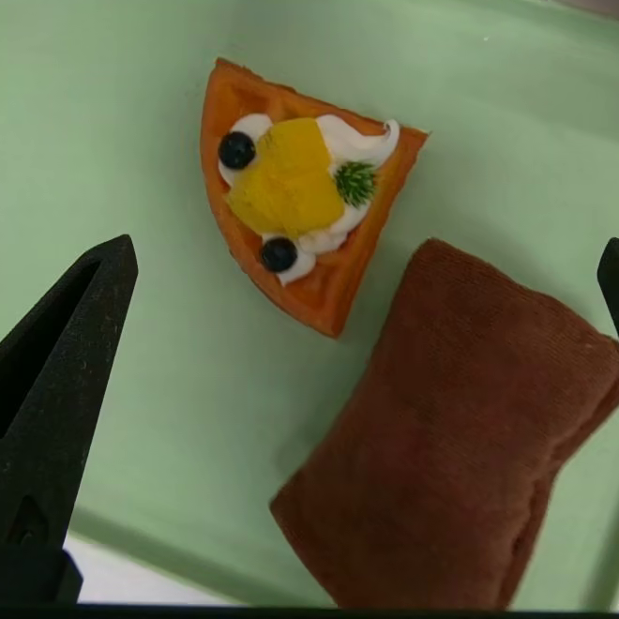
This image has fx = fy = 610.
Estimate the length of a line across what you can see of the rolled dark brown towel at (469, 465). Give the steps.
True span ~ 8.0 cm
Edge pixels: (350, 397), (547, 509)
Span in the image = sqrt((547 - 350)**2 + (509 - 397)**2) = 227 px
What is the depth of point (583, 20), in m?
0.240
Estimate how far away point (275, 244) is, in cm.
21.1
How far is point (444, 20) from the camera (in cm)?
25.1
